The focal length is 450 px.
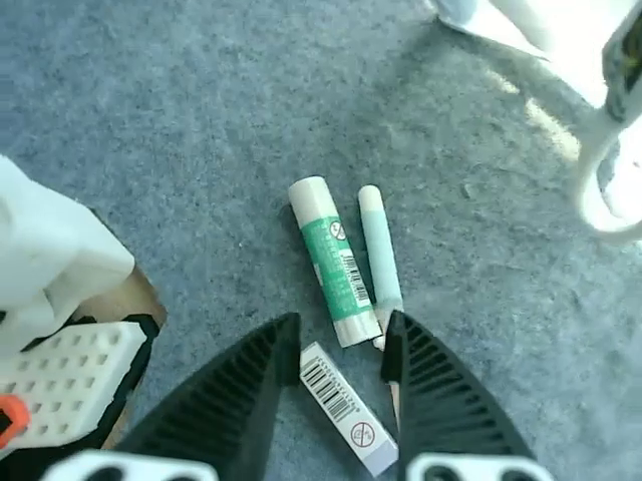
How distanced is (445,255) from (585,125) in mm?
101

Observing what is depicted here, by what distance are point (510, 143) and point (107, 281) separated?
0.202 m

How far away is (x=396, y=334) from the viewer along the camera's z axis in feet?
0.391

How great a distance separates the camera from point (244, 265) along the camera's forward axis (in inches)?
8.77

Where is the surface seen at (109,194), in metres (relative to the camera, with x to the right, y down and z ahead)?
(-0.115, -0.024, 0.233)

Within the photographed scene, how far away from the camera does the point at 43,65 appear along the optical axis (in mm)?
252

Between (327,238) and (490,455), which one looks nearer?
(490,455)

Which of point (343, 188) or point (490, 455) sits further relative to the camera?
point (343, 188)

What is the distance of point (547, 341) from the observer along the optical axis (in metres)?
0.210

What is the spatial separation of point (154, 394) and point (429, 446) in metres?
0.168

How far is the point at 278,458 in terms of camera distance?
202 mm

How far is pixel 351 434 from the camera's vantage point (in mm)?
189

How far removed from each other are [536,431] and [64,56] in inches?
12.18

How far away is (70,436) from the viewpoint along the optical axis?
0.613 feet

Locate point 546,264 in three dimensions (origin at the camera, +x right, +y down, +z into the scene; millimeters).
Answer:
(102, 11, 218)

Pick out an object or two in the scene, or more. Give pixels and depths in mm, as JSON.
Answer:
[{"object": "white barcoded block", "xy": [341, 406], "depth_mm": 192}, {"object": "green-and-white glue stick", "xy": [330, 256], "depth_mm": 205}, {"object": "pale green pen", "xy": [376, 252], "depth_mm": 214}]

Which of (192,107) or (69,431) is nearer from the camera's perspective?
(69,431)

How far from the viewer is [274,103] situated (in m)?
0.242
